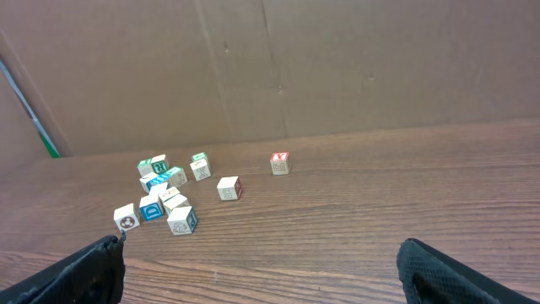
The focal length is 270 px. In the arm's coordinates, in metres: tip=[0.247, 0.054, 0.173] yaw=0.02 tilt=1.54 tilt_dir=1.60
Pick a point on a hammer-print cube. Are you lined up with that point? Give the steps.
Hammer-print cube: pixel (280, 160)
Where the gripper would land, going straight down: below the picture
Offset right in the picture ≈ -0.014 m
Offset up in the picture ≈ 0.366 m
Picture right, in the arm's axes = (cos(yaw), sin(yaw)) = (cos(0.02), sin(0.02)) = (1.000, 0.020)
Picture up, in the arm's axes = (-sin(yaw), cos(yaw)) = (-0.020, 1.000)
Move = offset right × picture right + offset up × picture up = -0.014 × (1.000, 0.020) + 0.366 × (-0.020, 1.000) = (-0.021, 0.366) m
Target = tip + move = (0.247, 0.054) + (-0.021, 0.366) = (0.226, 0.420) m
Distance to move = √((-0.021)² + 0.366²) = 0.367 m
Lined up (within 0.02 m)? 0.367 ≥ 0.02, so no
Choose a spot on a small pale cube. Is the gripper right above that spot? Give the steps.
Small pale cube: pixel (182, 220)
Where the gripper would land, going straight down: below the picture
Offset right in the picture ≈ -0.161 m
Offset up in the picture ≈ 0.238 m
Picture right, in the arm's axes = (cos(yaw), sin(yaw)) = (cos(0.02), sin(0.02)) = (1.000, 0.020)
Picture up, in the arm's axes = (-sin(yaw), cos(yaw)) = (-0.020, 1.000)
Move = offset right × picture right + offset up × picture up = -0.161 × (1.000, 0.020) + 0.238 × (-0.020, 1.000) = (-0.166, 0.235) m
Target = tip + move = (0.247, 0.054) + (-0.166, 0.235) = (0.081, 0.289) m
Distance to move = √((-0.166)² + 0.235²) = 0.288 m
Lined up (within 0.02 m)? 0.288 ≥ 0.02, so no
